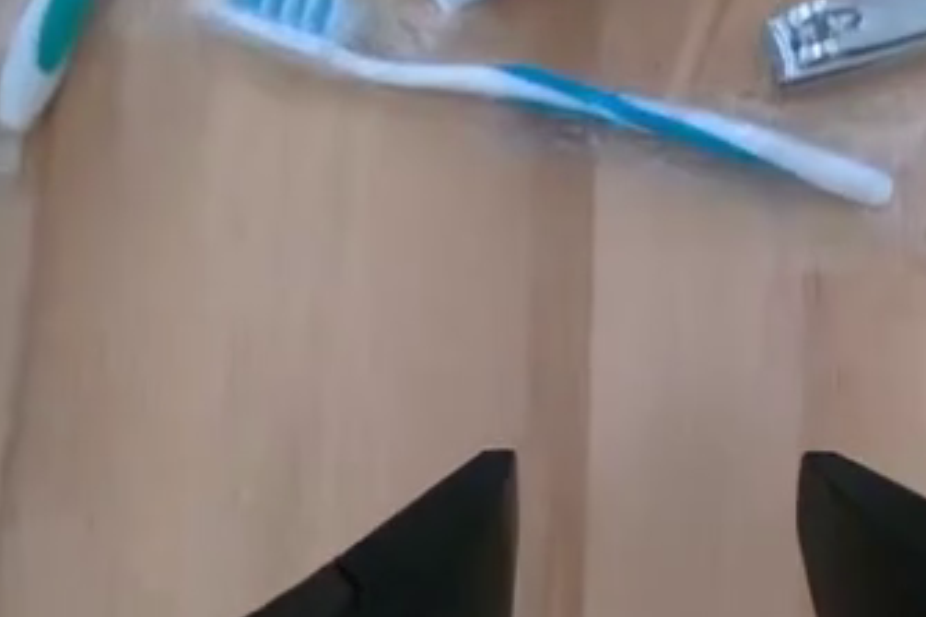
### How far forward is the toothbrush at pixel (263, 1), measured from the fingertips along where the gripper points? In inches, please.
4.9

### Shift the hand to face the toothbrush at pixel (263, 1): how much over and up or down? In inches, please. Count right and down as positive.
[-3.3, -2.3]

